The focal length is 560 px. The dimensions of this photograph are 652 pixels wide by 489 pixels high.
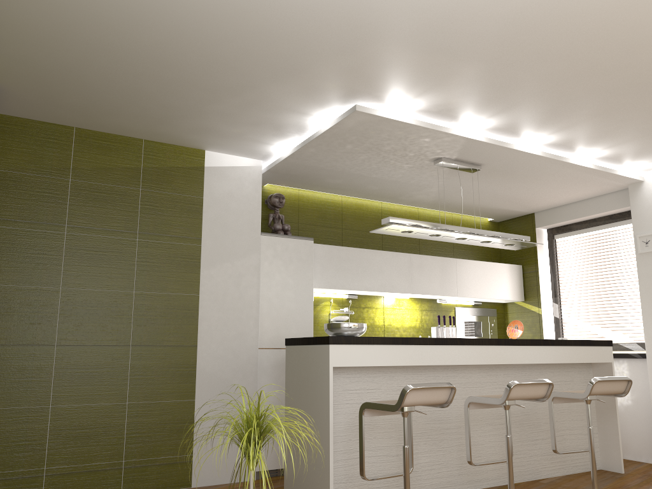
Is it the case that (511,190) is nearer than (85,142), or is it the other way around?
(85,142)

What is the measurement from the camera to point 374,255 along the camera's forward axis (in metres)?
5.77

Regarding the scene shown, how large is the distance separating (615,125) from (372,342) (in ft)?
8.39

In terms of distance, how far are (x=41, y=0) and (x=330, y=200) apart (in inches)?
141

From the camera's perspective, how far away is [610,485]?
4437 mm

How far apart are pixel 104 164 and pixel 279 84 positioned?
5.51 feet

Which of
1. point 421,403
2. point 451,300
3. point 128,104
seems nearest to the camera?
point 421,403

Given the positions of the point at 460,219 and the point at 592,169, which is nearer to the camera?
the point at 592,169

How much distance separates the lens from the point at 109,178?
445 centimetres

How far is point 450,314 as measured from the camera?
6.58 meters

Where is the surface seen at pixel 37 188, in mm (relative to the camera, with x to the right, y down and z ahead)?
(-2137, -412, 4178)

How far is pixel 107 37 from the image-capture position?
3139 millimetres

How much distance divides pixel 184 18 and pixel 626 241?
16.5ft

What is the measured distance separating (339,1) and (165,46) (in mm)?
1069

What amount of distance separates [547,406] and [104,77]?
4.30 m

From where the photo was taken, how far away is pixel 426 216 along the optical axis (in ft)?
21.8

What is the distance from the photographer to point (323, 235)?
5894mm

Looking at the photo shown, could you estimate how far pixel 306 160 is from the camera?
490 cm

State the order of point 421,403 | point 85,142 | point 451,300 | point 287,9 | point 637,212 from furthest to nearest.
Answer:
point 451,300 → point 637,212 → point 85,142 → point 421,403 → point 287,9

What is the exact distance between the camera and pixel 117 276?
4.36 metres

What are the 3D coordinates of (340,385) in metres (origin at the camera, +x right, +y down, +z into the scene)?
(0.10, 0.97, 3.88)

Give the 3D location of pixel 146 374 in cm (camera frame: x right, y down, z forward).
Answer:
(-138, 100, 435)

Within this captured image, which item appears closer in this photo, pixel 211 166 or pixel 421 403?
pixel 421 403
